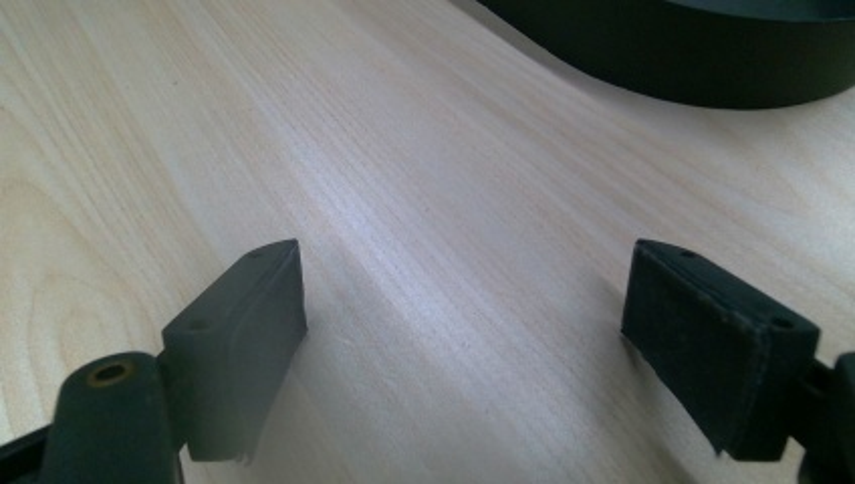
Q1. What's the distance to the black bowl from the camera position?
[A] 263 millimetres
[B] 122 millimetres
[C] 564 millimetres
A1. [B]

